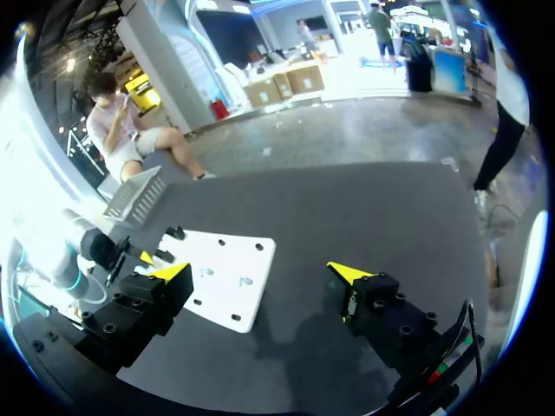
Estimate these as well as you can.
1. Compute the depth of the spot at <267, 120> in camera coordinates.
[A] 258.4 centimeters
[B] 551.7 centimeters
[A]
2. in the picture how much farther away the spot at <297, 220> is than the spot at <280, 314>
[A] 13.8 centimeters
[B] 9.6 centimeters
[B]
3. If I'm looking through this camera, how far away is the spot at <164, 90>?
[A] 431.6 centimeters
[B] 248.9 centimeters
[B]
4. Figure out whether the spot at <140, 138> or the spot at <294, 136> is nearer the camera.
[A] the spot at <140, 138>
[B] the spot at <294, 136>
[A]
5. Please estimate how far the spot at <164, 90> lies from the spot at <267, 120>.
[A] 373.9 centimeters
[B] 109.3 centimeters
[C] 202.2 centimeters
[C]
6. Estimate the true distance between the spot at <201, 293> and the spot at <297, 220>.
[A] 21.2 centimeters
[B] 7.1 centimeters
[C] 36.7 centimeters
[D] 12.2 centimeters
[A]
